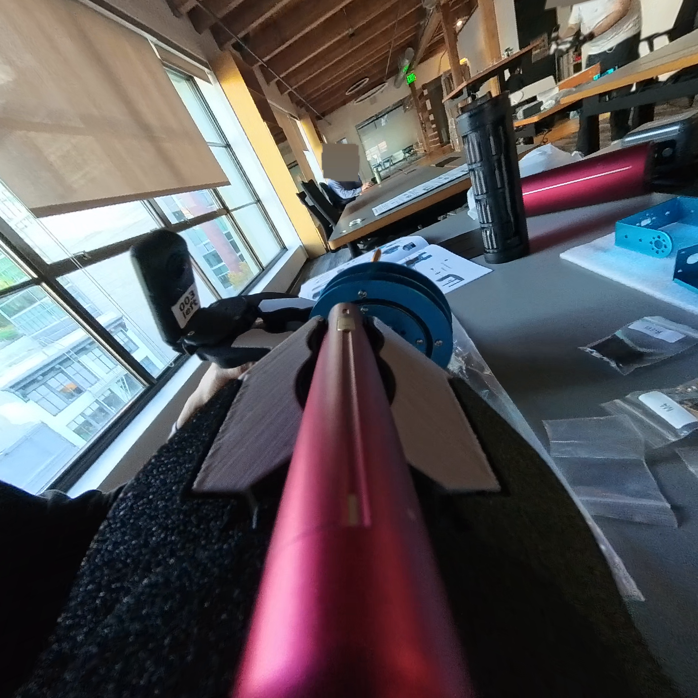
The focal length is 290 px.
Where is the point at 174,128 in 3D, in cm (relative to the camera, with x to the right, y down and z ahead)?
(-163.0, -205.4, 273.3)

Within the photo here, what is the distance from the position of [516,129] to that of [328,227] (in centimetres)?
180.4

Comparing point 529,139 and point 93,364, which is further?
point 529,139

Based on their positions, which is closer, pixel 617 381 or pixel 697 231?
pixel 617 381

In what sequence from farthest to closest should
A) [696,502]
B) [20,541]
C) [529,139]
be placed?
1. [529,139]
2. [20,541]
3. [696,502]

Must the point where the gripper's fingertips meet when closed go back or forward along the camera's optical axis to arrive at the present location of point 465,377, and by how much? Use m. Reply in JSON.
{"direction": "forward", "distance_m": 0.102}

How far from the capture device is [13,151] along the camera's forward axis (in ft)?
4.76

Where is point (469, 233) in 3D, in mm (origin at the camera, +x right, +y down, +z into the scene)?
(222, -212, 538)

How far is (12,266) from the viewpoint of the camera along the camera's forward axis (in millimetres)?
1511

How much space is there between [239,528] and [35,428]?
6.942ft

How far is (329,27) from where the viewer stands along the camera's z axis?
4849 millimetres

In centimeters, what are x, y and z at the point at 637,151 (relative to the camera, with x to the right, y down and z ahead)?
(34.9, -23.9, 35.5)

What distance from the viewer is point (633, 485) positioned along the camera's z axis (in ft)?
0.48

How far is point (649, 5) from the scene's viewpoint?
3.77m

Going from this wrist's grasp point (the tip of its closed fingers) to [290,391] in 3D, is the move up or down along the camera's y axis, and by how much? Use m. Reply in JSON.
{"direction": "down", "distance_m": 0.028}

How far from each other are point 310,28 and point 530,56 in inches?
127.15

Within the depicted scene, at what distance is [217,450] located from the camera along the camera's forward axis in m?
0.07

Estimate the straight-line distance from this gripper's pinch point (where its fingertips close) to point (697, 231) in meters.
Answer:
0.36

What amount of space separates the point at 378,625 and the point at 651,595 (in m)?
0.15

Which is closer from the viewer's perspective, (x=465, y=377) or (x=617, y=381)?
(x=617, y=381)

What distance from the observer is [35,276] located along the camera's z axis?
5.136ft

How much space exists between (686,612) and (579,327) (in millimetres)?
191

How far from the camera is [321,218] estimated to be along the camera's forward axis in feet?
9.64

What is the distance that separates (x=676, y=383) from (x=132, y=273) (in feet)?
8.91

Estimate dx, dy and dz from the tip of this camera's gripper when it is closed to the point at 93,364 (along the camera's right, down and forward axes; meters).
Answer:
(-1.554, 0.111, 1.628)

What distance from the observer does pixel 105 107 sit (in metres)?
2.07

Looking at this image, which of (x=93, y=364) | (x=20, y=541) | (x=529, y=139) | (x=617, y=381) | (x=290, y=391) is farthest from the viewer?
(x=529, y=139)
